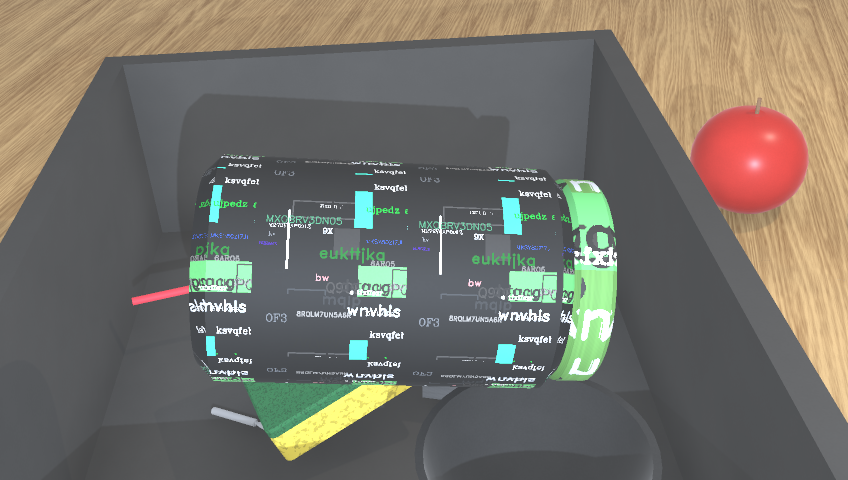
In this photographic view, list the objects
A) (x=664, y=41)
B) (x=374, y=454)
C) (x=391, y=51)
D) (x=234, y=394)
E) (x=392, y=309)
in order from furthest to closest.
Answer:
(x=664, y=41) > (x=391, y=51) > (x=234, y=394) > (x=374, y=454) > (x=392, y=309)

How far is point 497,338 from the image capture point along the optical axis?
30.9cm

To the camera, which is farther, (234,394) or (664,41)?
(664,41)

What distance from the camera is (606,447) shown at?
0.358 metres

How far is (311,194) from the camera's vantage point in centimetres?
30.7

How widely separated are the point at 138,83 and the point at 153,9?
0.447 meters

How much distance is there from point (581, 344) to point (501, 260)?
4.3 cm

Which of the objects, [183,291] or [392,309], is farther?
[183,291]

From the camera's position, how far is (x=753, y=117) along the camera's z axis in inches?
22.28

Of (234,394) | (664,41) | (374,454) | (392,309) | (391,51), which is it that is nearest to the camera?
(392,309)

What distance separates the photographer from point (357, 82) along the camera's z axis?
21.45 inches

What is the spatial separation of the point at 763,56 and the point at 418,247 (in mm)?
600

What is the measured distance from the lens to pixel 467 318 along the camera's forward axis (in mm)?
305

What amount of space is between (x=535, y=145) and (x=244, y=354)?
31.5cm

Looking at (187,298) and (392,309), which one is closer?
(392,309)

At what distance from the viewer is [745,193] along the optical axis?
56.3 cm

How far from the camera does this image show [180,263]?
56.7 cm

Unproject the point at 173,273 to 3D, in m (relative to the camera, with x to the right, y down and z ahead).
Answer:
(-0.152, 0.020, 0.559)

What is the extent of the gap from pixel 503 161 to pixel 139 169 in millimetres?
223

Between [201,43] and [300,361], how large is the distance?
0.623 m

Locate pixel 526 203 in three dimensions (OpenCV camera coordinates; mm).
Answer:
(35, -13, 315)

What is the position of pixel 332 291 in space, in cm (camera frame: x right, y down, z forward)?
(-3.0, 1.7, 29.9)

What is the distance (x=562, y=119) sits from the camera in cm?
56.7
